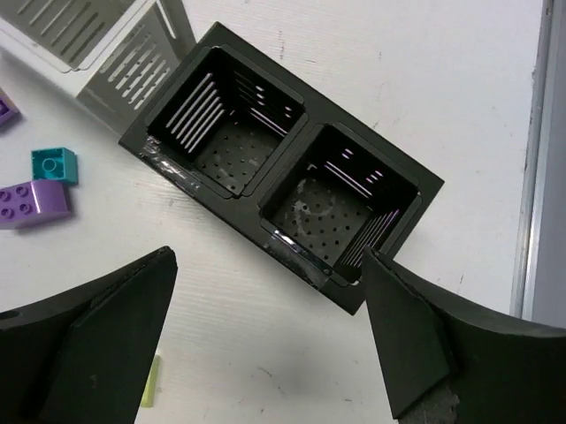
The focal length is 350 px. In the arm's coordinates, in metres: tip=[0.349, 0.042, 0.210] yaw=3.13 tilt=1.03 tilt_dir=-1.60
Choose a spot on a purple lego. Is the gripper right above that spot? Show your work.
Purple lego: pixel (30, 203)
Spot straight below the gripper: (270, 259)
Offset right in the image: about -0.215 m
Offset up in the image: about 0.050 m
Image right, in the arm's axes = (cos(yaw), sin(yaw)) = (cos(3.13), sin(3.13)) = (-1.000, 0.012)
Image up, in the arm's axes = (-sin(yaw), cos(yaw)) = (-0.012, -1.000)
Move = offset right * image right + offset up * image up = -0.215 * (-1.000, 0.012) + 0.050 * (-0.012, -1.000) = (0.214, -0.053) m
New position = tip + move = (0.349, 0.042) + (0.214, -0.053) = (0.563, -0.011) m
Distance to move = sqrt(0.214^2 + (-0.053)^2) = 0.220 m
Lined up (within 0.02 m)? 0.220 >= 0.02, so no
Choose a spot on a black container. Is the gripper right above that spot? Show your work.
Black container: pixel (317, 189)
Spot straight below the gripper: (270, 259)
Offset right in the image: about 0.043 m
Offset up in the image: about 0.070 m
Image right, in the arm's axes = (cos(yaw), sin(yaw)) = (cos(3.13), sin(3.13)) = (-1.000, 0.012)
Image up, in the arm's axes = (-sin(yaw), cos(yaw)) = (-0.012, -1.000)
Move = offset right * image right + offset up * image up = 0.043 * (-1.000, 0.012) + 0.070 * (-0.012, -1.000) = (-0.044, -0.069) m
New position = tip + move = (0.349, 0.042) + (-0.044, -0.069) = (0.305, -0.027) m
Distance to move = sqrt((-0.044)^2 + (-0.069)^2) = 0.082 m
Lined up (within 0.02 m)? 0.082 >= 0.02, so no
